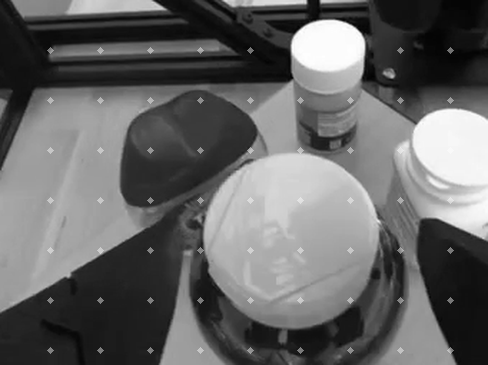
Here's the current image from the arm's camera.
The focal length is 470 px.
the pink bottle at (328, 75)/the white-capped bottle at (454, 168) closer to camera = the white-capped bottle
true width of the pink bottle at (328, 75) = 3.7cm
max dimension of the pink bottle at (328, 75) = 7.7cm
